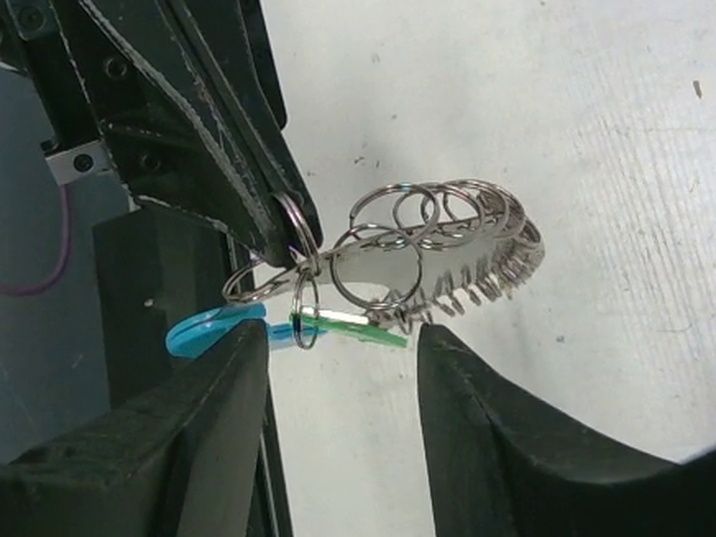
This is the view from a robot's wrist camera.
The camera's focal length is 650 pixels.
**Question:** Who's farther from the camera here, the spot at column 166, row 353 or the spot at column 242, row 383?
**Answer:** The spot at column 166, row 353, I'd say.

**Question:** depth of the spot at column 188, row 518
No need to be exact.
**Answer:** I'd estimate 76 mm.

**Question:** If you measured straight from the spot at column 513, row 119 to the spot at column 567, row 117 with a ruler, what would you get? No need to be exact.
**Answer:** Straight line: 37 mm.

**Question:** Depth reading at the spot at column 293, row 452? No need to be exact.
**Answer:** The camera is 494 mm from the spot at column 293, row 452.

